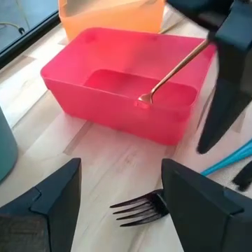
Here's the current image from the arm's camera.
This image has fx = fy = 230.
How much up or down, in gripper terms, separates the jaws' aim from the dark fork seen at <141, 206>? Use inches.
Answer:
Down: 3.6 inches.
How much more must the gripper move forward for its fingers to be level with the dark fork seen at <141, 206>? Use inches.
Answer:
3.4 inches.
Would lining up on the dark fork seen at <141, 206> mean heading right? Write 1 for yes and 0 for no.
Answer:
1
